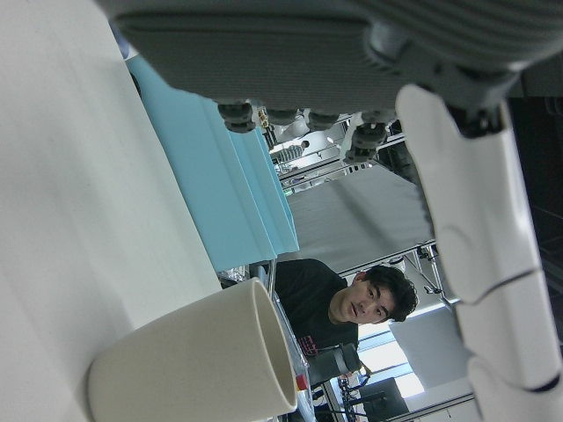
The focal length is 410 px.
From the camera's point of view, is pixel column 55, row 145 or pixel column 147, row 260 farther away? pixel column 147, row 260
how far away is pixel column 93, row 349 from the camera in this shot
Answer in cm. 24.5
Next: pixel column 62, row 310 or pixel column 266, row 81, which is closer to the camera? pixel column 266, row 81
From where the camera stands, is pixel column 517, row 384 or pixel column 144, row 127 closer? pixel column 517, row 384
